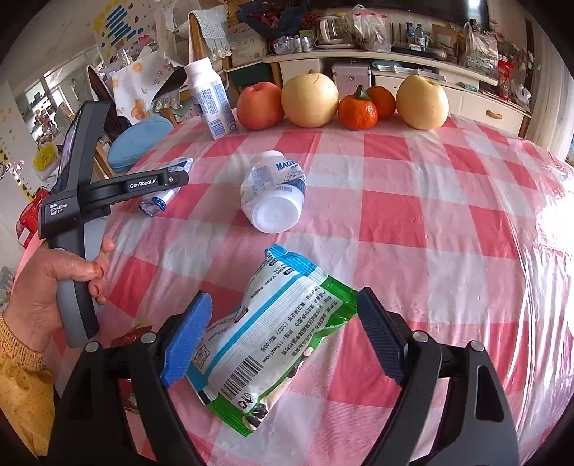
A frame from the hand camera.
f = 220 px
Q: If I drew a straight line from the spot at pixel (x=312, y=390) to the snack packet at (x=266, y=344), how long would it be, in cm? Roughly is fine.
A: about 4 centimeters
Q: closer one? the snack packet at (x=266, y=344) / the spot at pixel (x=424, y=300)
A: the snack packet at (x=266, y=344)
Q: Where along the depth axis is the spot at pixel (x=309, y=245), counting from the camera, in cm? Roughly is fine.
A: about 17 centimeters
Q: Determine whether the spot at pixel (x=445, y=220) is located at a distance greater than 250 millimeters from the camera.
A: no
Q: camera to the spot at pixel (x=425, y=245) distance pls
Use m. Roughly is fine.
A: about 0.14 meters
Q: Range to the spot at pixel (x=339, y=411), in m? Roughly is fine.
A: about 0.09 meters
